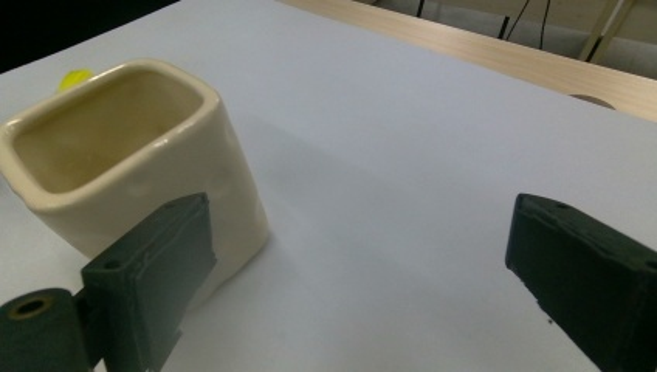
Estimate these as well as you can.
What distance is there between pixel (323, 76) and the cup at pixel (124, 161)? About 25.2 cm.
Say the depth of the cup at pixel (124, 161). About 12.1 cm.
Tell me the distance from the viewpoint to pixel (501, 196). About 22.7 cm.
how far away is pixel (323, 76) from the camera in this shot About 34.1 cm.
Please compute the straight-line distance between pixel (248, 245) and pixel (501, 251). About 15.0 cm.
How far is pixel (312, 197) from pixel (501, 196)? About 12.9 cm.
How far away does pixel (248, 245) sit from the point where this was shot? About 19.6 cm.
distance from camera to pixel (501, 251)? About 20.0 cm.
